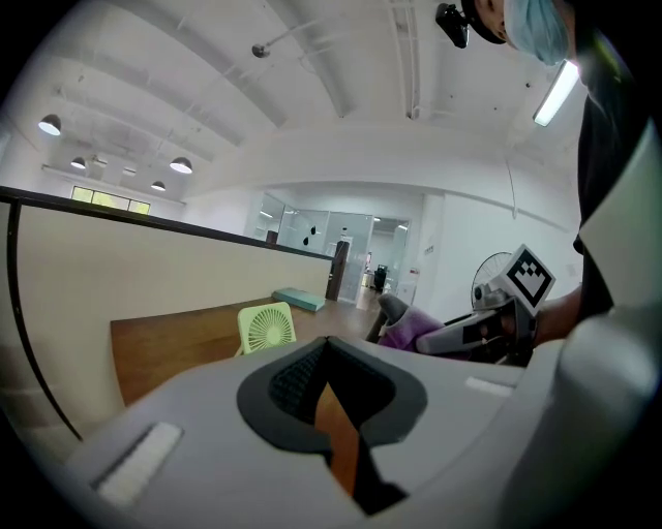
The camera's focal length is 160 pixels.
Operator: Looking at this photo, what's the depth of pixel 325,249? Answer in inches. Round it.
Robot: Around 171 in.
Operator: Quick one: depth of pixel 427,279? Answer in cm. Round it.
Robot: Somewhere near 202 cm.
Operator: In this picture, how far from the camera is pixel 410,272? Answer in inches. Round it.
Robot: Pixel 410,272 sits about 114 in away.
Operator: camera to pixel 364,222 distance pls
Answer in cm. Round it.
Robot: Roughly 407 cm.
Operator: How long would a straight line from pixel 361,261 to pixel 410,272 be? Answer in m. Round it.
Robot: I'd say 1.37 m.
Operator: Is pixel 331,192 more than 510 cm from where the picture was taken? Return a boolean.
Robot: False
